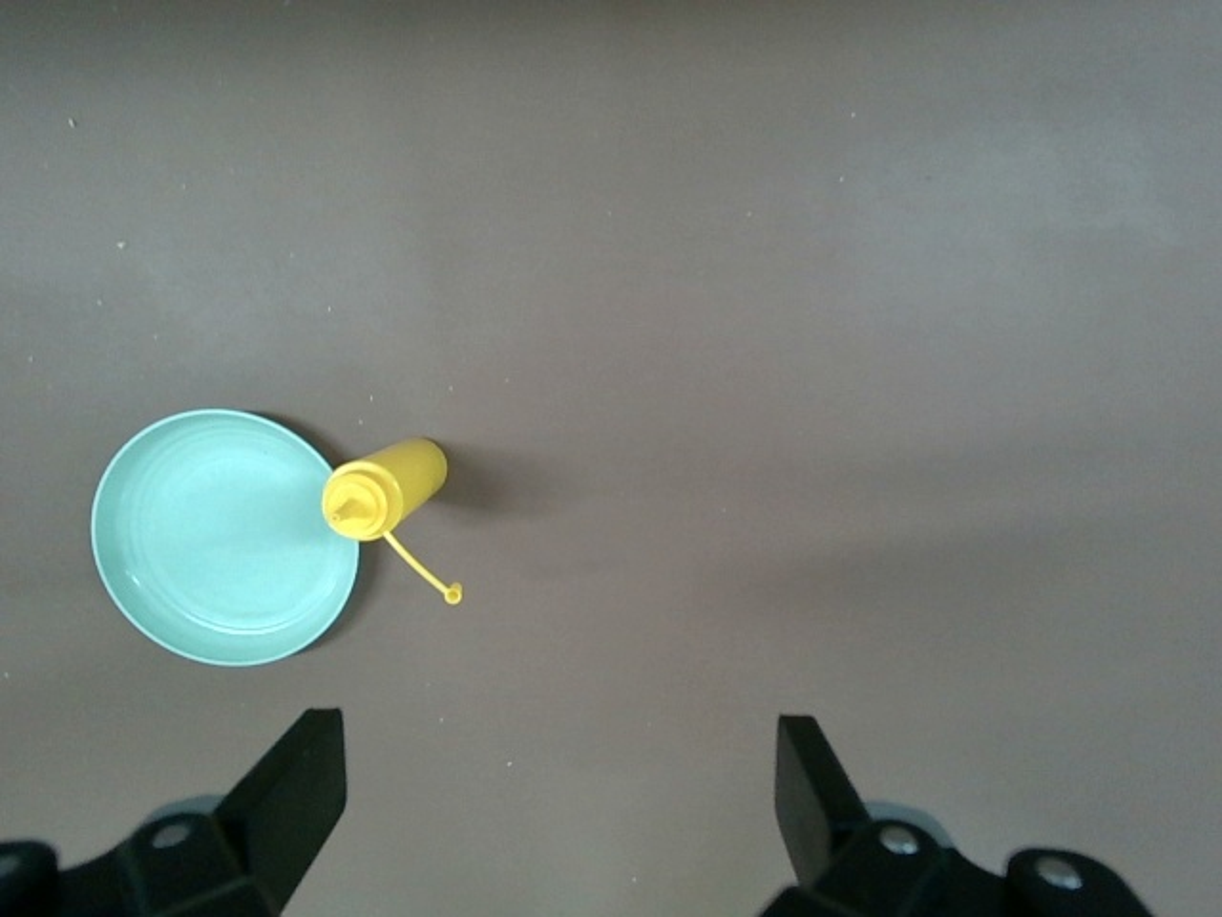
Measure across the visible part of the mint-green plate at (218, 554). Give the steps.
Actual span ~ 19.9 cm
Opposite edges: (176, 415), (266, 662)
Span in pixels = sqrt((266 - 176)**2 + (662 - 415)**2) = 263 px
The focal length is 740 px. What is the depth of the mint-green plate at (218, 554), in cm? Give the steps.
Depth = focal length * actual span / span in pixels = 740 * 19.9 / 263 = 56.0 cm
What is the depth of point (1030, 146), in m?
0.543
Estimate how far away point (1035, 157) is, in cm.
54.4
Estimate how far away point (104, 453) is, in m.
0.564
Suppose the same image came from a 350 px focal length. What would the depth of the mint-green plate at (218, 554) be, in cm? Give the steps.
Depth = focal length * actual span / span in pixels = 350 * 19.9 / 263 = 26.5 cm
